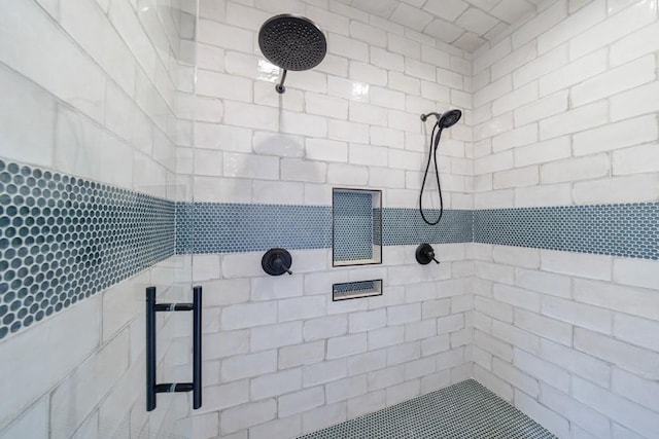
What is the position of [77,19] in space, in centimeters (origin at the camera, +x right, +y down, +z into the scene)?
(-51, -40, 49)

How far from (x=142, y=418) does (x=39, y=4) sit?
1.04 meters

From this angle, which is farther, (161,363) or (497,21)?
(497,21)

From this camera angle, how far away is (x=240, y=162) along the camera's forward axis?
4.17 feet

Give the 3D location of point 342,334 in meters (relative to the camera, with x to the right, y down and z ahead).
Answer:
(0.08, 0.69, 1.47)

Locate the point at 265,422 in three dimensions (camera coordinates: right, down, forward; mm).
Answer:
(-342, 1079, 1305)

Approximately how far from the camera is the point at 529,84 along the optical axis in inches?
61.0

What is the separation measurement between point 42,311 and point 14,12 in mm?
459

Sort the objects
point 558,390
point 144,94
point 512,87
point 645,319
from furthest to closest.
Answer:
point 512,87, point 558,390, point 645,319, point 144,94

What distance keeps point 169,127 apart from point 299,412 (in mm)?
1589

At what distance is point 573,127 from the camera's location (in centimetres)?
134

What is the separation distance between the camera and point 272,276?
133 cm

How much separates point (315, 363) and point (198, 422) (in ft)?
2.04

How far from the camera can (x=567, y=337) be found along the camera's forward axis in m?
1.35

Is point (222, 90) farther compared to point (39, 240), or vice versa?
point (222, 90)

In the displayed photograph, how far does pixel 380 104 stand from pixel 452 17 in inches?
28.6

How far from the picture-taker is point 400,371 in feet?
5.33

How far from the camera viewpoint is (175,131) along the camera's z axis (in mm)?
1090

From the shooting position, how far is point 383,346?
5.18 feet

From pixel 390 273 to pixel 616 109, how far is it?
1.39 m

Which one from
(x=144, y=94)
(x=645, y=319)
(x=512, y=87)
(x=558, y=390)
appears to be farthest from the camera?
(x=512, y=87)

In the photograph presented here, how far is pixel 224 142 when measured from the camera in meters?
1.25
